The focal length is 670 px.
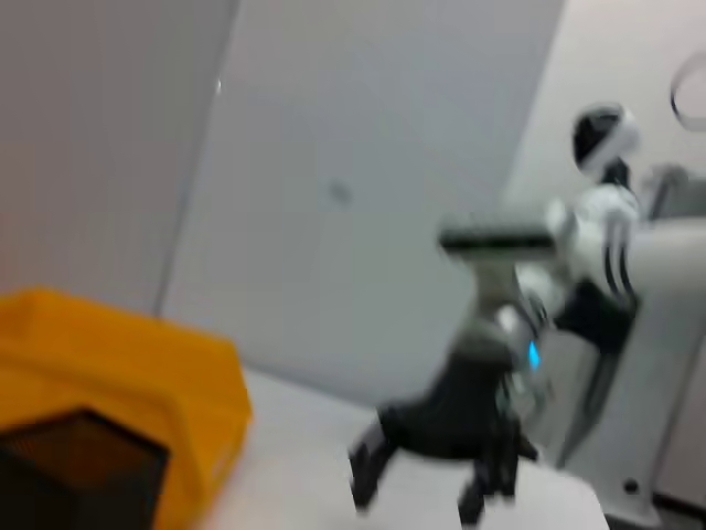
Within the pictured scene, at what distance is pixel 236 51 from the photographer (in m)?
0.87

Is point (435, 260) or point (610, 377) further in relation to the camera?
point (610, 377)

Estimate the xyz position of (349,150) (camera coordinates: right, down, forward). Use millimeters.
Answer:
(5, -150, 859)

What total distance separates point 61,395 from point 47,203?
0.21 metres

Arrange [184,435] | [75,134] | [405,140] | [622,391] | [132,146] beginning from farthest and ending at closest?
1. [622,391]
2. [405,140]
3. [132,146]
4. [75,134]
5. [184,435]

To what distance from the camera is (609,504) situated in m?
1.95

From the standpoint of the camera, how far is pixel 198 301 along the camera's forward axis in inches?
35.54

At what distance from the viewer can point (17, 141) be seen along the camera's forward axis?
54.4 centimetres

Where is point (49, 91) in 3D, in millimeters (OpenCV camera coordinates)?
(-246, -147, 564)

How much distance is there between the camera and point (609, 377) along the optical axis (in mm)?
1939

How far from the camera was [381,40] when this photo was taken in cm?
84.7

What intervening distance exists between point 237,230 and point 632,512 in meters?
1.61

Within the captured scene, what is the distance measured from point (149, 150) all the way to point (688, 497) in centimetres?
201.2

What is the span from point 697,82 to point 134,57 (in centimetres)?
195.9

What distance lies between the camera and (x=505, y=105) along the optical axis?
833 millimetres

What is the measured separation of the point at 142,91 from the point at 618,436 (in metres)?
1.72

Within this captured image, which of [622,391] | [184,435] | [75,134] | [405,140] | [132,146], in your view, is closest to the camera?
[184,435]

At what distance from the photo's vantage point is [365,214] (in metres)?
0.86

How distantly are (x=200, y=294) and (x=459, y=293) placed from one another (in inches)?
13.50

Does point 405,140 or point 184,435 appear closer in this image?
point 184,435

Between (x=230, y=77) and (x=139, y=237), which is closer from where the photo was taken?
(x=139, y=237)

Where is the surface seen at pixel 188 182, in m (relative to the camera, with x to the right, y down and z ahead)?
(-0.199, -0.108, 0.851)

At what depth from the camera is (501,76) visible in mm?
832
